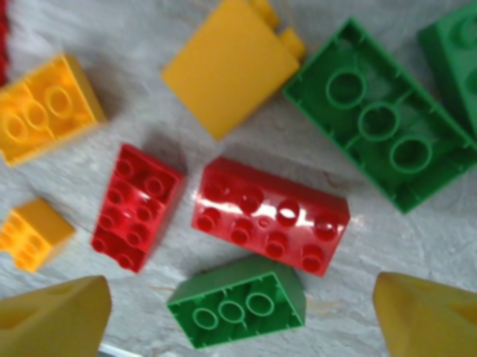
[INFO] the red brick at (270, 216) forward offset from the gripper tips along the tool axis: 1.3 inches
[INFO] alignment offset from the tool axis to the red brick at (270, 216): 0.5 inches to the right, 0.2 inches up
